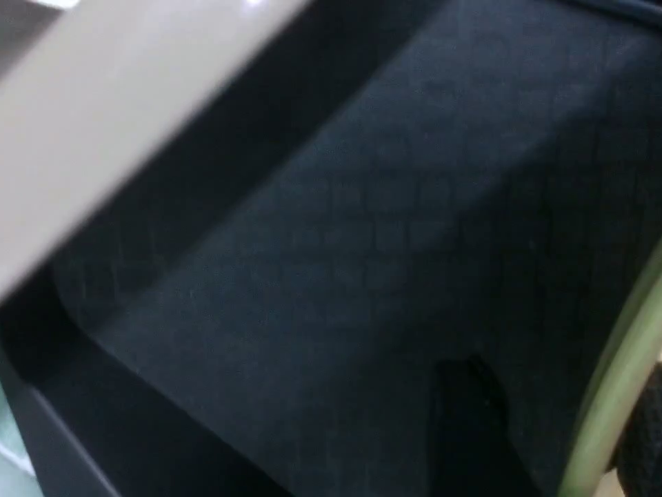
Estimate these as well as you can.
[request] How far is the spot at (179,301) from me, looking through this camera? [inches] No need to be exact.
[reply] 6 inches
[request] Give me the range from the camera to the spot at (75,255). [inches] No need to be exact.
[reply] 6 inches
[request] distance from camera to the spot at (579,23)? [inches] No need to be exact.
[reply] 5 inches
